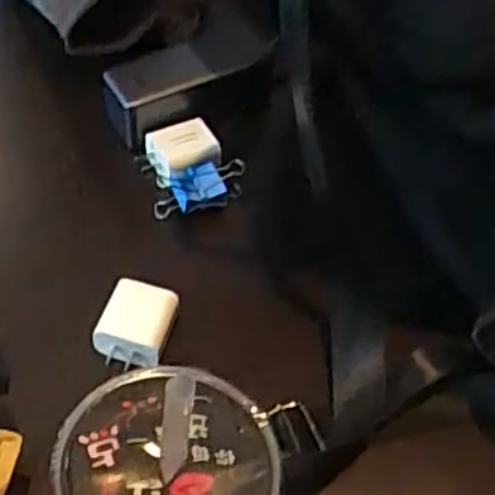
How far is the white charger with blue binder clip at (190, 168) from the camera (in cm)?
60.0
